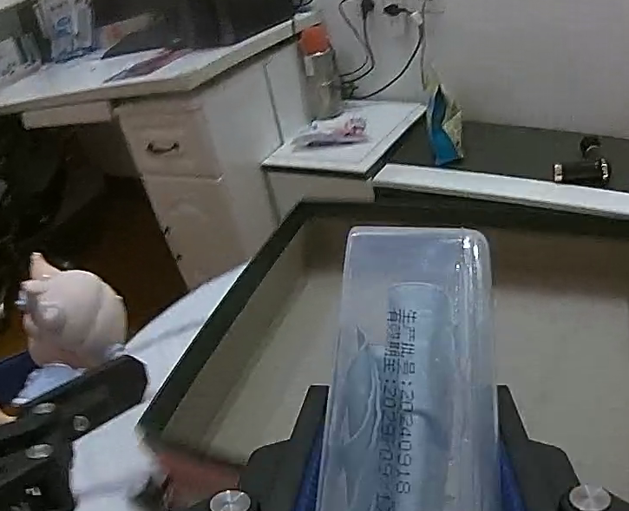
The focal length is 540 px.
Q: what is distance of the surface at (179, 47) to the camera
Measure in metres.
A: 1.37
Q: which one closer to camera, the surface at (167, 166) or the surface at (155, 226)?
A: surface at (167, 166)
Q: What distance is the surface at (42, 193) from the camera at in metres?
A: 1.77
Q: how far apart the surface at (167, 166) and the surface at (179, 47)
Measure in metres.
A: 0.36
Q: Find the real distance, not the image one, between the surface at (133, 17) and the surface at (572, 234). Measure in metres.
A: 1.81
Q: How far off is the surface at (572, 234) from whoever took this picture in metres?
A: 0.35
